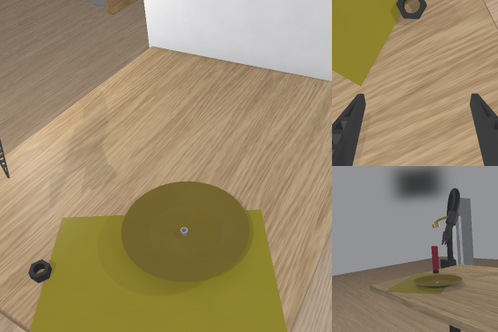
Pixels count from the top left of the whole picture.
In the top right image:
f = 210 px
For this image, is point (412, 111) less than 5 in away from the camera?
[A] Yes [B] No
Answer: [B] No
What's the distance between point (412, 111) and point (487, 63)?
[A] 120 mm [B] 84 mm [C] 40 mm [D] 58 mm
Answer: [A] 120 mm
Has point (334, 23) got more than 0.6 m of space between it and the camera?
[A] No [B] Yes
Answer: [A] No
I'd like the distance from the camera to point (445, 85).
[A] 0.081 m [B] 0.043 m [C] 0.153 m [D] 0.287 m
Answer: [D] 0.287 m
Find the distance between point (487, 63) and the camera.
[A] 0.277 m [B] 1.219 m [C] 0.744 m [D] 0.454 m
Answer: [A] 0.277 m
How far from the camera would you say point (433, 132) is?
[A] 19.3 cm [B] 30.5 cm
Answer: [B] 30.5 cm
